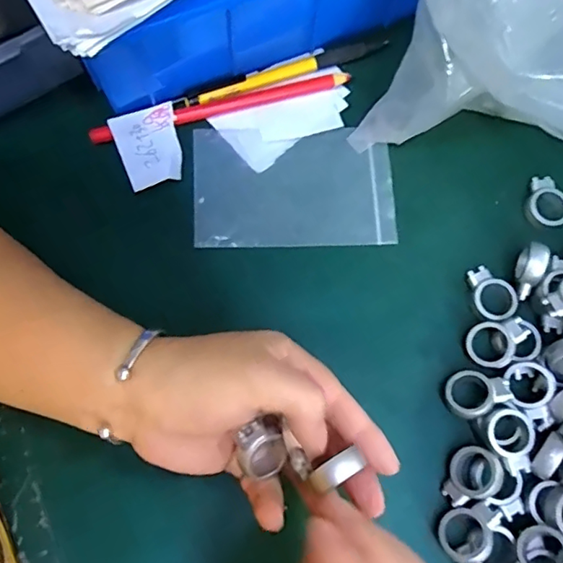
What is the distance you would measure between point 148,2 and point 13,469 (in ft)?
0.818

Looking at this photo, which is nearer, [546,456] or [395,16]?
[546,456]

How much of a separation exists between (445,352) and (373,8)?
0.718ft

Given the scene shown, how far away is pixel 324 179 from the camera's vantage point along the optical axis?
1.111 ft

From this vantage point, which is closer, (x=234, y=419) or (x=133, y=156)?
(x=234, y=419)

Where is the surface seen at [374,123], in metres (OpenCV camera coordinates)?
(0.059, -0.100, 0.339)

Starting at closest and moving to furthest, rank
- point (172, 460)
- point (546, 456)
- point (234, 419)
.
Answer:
point (234, 419) → point (172, 460) → point (546, 456)

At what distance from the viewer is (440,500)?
293 millimetres

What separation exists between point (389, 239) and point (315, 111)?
9.7cm

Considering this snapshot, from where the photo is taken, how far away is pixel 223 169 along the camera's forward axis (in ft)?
1.099

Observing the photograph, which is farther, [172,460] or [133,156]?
[133,156]

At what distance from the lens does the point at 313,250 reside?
0.326 m

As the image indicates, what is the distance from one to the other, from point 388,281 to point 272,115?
13.0 cm

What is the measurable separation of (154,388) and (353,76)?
0.806ft

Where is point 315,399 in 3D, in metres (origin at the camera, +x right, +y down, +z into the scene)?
(0.015, 0.052, 0.234)

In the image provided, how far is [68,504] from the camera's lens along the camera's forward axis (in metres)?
0.282

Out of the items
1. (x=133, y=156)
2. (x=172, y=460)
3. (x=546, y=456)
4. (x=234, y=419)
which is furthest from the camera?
(x=133, y=156)

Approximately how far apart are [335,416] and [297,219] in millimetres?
129

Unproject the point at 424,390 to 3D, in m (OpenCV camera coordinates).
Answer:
(0.082, 0.063, 0.305)

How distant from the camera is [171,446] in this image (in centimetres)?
25.0

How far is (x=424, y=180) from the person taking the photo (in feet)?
1.131

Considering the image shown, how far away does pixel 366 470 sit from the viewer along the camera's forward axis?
0.254 metres

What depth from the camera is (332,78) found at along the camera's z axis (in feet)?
1.143
